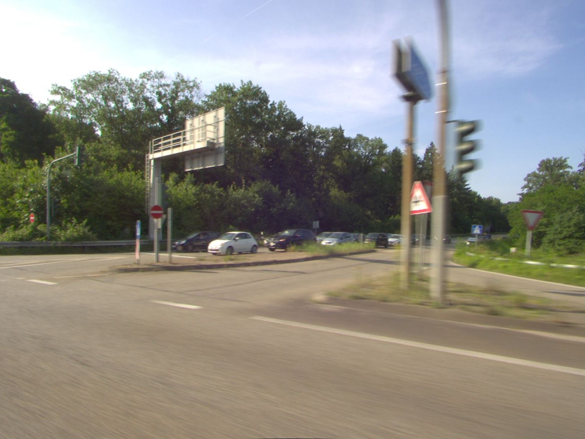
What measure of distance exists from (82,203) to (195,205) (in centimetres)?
1067

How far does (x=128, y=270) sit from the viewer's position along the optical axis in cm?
1347

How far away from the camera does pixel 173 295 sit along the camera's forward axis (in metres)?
8.60

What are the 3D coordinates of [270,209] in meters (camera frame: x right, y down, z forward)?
(-2.83, -1.26, 44.97)

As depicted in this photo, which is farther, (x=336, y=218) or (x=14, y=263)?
(x=336, y=218)

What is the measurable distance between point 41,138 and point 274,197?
29774mm

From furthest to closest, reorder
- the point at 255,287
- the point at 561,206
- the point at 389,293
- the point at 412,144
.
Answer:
the point at 561,206, the point at 255,287, the point at 412,144, the point at 389,293

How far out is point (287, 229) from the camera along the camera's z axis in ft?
146

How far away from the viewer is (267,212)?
4344 centimetres

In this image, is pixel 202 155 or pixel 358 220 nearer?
pixel 202 155

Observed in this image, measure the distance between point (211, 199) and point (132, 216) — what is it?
1035cm

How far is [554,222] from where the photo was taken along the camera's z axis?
74.0 m

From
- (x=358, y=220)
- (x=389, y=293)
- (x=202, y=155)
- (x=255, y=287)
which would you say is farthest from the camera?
(x=358, y=220)

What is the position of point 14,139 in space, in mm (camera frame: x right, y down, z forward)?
(-33568, -9325, 43311)

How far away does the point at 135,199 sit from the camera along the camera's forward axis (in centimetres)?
3048

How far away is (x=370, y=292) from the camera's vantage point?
26.9ft

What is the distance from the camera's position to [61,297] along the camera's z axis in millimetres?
8140

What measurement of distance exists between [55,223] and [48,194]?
417 centimetres

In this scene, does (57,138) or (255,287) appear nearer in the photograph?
(255,287)

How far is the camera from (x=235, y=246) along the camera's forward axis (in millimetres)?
23354

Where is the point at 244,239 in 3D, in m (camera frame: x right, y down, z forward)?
(-3.25, 1.31, 24.05)

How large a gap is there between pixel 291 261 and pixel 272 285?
8503 millimetres

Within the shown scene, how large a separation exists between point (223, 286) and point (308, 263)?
9.45 m
